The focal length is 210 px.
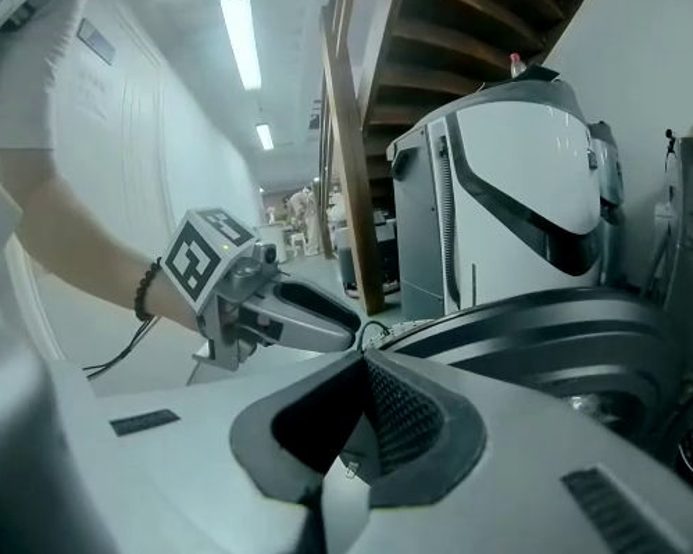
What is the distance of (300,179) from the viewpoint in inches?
155.77

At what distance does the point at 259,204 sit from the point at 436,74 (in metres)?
3.708

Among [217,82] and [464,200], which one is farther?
[217,82]

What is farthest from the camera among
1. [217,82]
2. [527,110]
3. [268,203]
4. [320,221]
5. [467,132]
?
[268,203]

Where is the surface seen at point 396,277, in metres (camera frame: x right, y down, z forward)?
(0.424, 0.005, 1.763)

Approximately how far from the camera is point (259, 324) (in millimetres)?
186

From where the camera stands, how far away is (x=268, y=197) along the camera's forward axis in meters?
3.929

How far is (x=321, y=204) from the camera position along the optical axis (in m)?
2.847

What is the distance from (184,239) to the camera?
16.3 cm

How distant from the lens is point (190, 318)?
191 mm

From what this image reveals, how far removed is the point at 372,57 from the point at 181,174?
1.778m

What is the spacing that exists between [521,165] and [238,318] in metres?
0.575

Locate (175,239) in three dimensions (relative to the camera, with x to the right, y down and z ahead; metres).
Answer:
(-0.157, -0.029, 0.164)

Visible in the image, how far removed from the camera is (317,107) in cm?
257.3

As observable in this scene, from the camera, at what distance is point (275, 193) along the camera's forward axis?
12.896 ft

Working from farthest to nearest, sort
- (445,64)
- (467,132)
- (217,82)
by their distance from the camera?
(217,82)
(445,64)
(467,132)

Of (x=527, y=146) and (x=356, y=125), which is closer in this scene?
(x=527, y=146)

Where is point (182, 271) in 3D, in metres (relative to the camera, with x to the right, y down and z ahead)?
(-0.148, -0.001, 0.167)

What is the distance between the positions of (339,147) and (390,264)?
988 mm

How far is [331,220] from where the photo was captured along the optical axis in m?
1.835

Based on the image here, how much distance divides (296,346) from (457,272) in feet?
1.749

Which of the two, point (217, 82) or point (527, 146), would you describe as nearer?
point (527, 146)

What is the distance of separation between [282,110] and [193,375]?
3.375 metres
